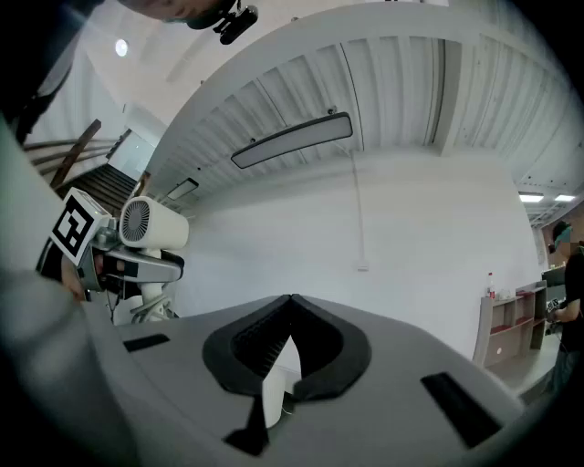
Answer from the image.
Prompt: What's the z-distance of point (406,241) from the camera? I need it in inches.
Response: 34 inches

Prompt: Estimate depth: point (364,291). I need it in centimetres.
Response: 88 centimetres

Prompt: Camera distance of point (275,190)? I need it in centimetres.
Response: 169 centimetres

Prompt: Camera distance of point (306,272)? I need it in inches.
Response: 45 inches

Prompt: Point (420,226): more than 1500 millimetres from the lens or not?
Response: No

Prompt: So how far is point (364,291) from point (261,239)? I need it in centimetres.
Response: 111 centimetres

